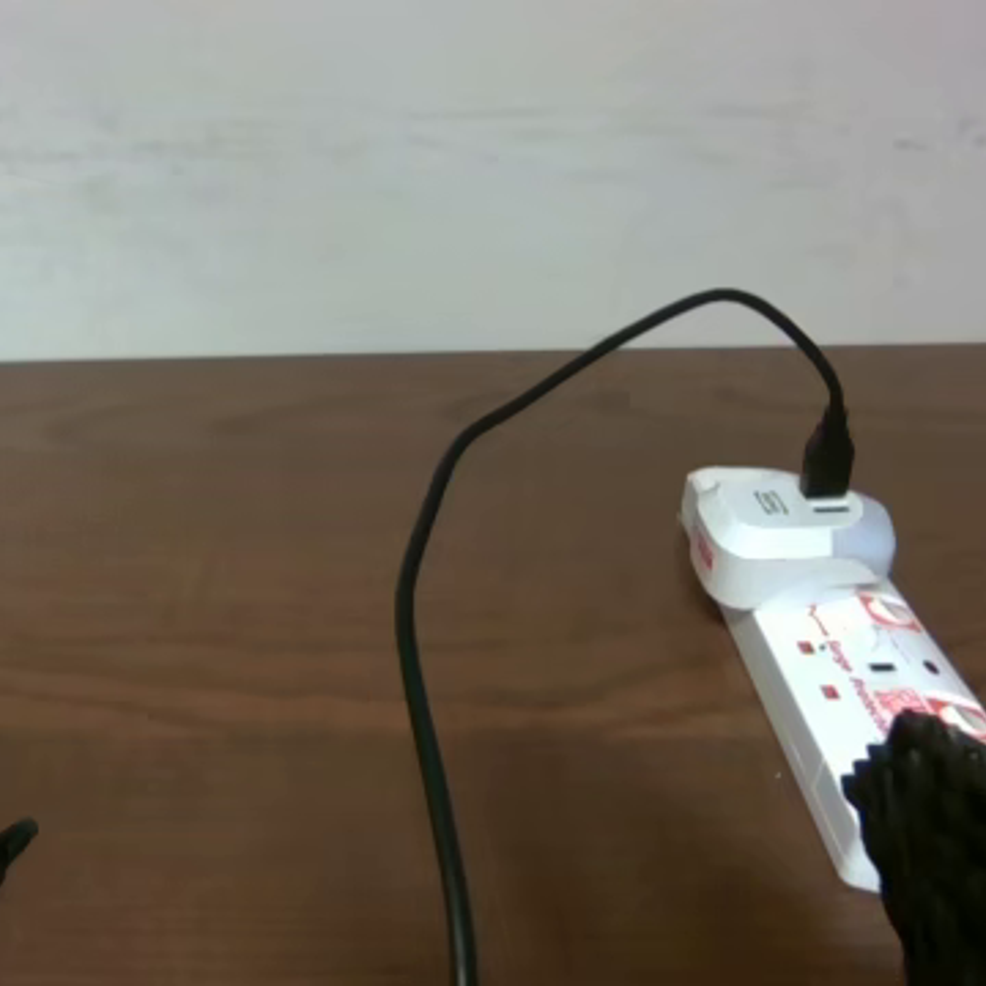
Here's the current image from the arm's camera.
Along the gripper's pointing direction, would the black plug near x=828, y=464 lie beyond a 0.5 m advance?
no
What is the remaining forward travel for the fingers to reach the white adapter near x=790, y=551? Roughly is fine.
approx. 22 cm
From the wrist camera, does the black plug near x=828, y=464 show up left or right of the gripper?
right
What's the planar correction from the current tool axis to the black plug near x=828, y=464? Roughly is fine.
right by 16 cm and down by 6 cm
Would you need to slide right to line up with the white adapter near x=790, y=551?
yes
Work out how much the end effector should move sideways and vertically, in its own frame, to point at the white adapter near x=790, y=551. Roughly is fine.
right by 14 cm and down by 9 cm
